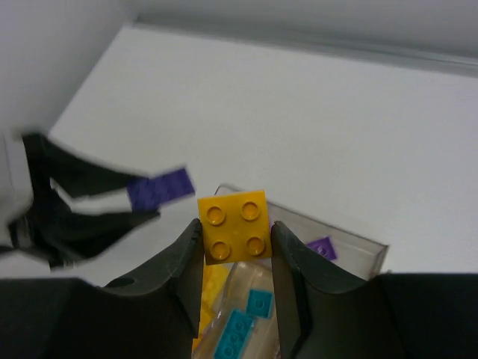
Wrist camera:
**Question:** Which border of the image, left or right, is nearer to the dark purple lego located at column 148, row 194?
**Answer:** Left.

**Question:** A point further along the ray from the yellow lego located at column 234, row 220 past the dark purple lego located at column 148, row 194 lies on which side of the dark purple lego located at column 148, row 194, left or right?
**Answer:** Left.

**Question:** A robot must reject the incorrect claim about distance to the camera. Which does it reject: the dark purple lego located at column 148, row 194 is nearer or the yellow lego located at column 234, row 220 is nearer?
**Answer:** The dark purple lego is nearer.

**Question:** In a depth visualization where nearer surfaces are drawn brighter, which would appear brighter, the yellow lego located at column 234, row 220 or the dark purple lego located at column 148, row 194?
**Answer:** The yellow lego.

